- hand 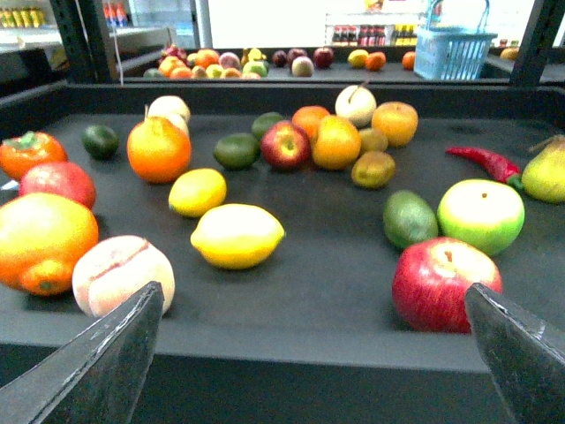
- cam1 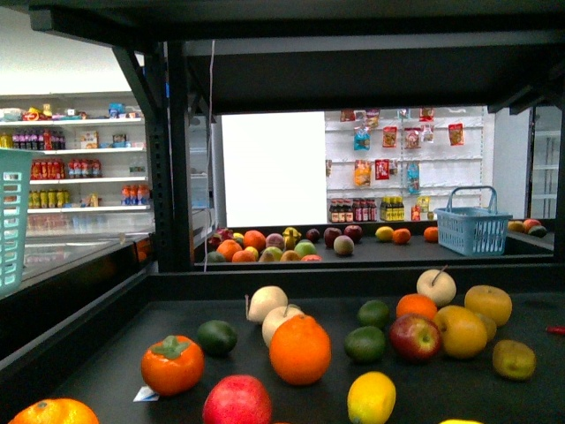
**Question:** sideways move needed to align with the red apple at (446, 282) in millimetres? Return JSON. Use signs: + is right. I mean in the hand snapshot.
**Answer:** {"right_mm": 110}

